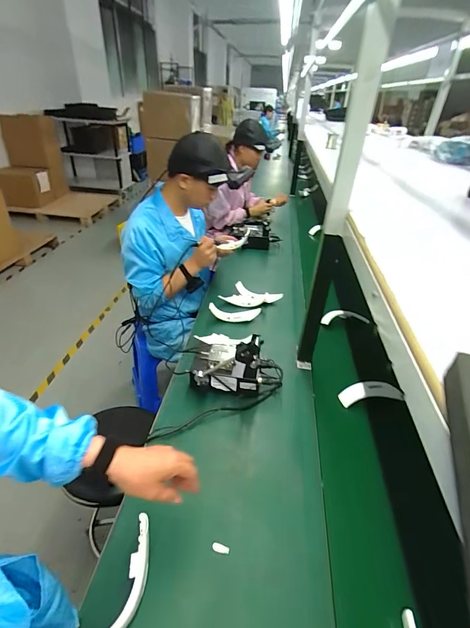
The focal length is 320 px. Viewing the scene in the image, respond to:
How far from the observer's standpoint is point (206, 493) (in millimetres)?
641

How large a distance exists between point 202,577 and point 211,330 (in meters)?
0.694

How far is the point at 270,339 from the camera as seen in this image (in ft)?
3.376

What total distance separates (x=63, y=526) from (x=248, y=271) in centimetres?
134.6

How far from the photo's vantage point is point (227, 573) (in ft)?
1.731

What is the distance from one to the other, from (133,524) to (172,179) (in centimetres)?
98.9

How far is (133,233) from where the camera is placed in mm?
1090

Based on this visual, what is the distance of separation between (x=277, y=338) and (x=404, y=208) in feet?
2.232

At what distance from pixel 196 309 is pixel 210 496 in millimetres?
779

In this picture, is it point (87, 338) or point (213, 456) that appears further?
point (87, 338)

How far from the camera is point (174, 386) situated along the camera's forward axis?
859 mm

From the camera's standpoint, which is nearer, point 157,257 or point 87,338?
point 157,257

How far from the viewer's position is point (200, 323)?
1.133m

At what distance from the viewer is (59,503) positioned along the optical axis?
1.262 metres

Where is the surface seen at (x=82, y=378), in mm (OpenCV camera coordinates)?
(-1002, 427, 2107)

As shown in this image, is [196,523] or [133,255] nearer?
[196,523]

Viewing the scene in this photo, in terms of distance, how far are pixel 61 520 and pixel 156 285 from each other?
0.980 meters

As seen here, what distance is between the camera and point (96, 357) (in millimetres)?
2122

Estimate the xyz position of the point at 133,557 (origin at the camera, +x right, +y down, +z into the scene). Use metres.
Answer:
(-0.162, 0.387, 0.508)

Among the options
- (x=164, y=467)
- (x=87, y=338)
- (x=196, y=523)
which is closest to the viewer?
(x=164, y=467)

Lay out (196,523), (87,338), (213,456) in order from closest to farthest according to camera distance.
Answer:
(196,523), (213,456), (87,338)

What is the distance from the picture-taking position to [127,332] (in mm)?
1456

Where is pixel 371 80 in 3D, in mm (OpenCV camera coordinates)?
(242, -414, 568)
